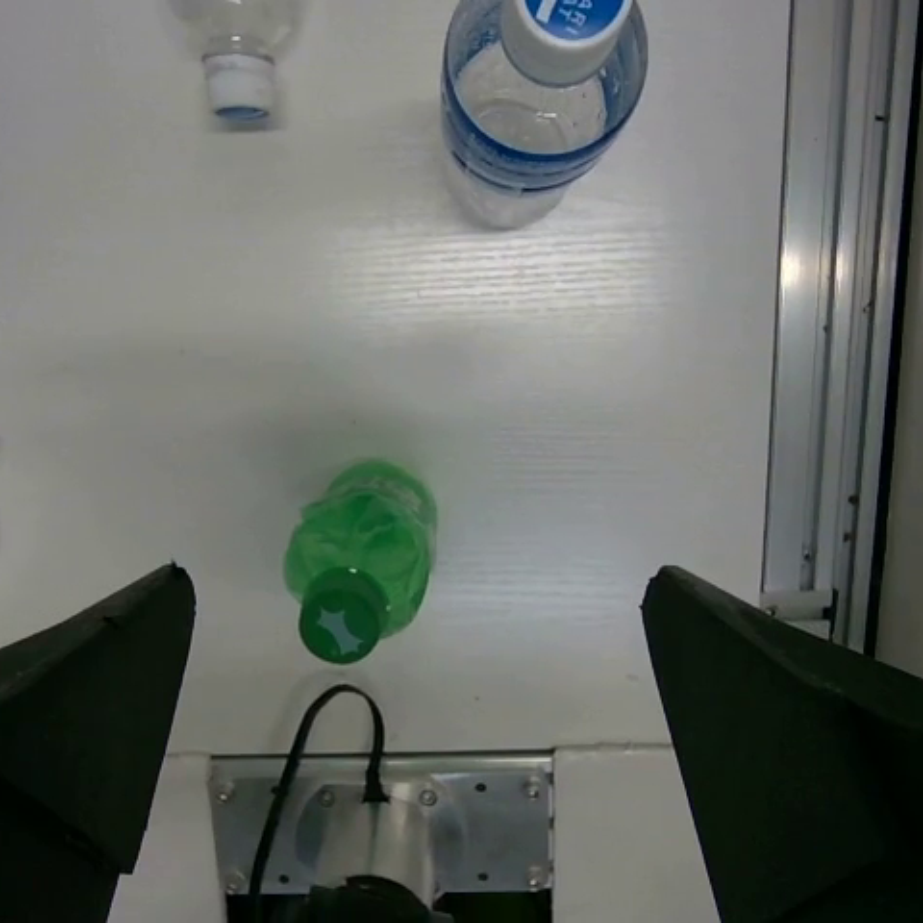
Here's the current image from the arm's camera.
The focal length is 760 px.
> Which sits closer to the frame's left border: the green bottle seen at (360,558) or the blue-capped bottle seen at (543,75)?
the green bottle
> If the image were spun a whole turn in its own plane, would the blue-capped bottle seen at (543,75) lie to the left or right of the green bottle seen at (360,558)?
right
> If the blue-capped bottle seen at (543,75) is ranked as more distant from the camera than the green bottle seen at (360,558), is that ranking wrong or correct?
wrong
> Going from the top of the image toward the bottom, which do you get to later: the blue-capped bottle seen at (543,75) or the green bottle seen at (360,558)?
the green bottle
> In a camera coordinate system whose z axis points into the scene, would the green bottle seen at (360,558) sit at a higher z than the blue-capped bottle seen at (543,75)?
yes
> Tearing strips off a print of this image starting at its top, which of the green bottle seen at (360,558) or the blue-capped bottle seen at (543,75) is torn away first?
the blue-capped bottle
